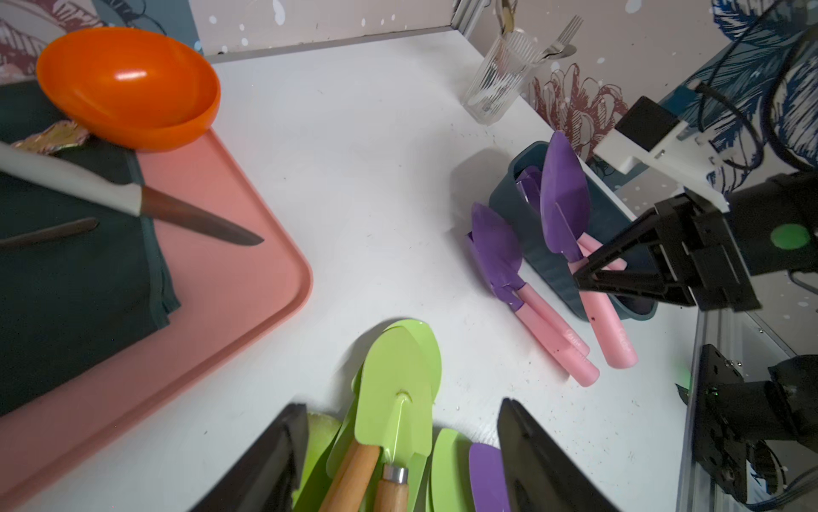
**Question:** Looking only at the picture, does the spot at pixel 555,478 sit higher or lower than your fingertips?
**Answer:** lower

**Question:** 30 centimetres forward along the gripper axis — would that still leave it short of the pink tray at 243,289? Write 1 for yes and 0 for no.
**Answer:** 0

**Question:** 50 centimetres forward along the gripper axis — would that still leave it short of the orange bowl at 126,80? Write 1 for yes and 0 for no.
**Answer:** 0

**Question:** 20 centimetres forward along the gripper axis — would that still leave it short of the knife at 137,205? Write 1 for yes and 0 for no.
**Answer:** 0

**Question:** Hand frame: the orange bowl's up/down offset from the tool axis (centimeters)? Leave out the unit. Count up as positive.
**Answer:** +10

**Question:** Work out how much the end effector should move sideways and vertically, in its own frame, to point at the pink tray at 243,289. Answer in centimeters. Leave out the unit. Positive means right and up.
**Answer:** [-14, -5]

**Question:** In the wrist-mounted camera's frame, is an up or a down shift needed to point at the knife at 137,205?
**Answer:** up

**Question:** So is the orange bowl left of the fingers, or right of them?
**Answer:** left

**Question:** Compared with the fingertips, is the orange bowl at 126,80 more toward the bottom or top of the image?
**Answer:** top

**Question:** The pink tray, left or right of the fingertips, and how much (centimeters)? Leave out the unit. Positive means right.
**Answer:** -14

